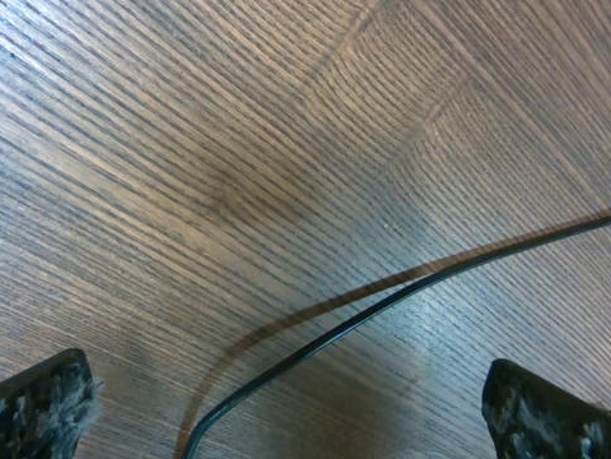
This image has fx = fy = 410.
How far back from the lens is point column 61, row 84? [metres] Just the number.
0.099
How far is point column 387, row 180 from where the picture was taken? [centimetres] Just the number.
13.3
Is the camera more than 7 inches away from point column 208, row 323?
no
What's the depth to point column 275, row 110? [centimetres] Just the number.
11.6
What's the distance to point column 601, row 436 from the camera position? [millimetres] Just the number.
63
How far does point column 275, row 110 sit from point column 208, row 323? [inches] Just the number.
2.7
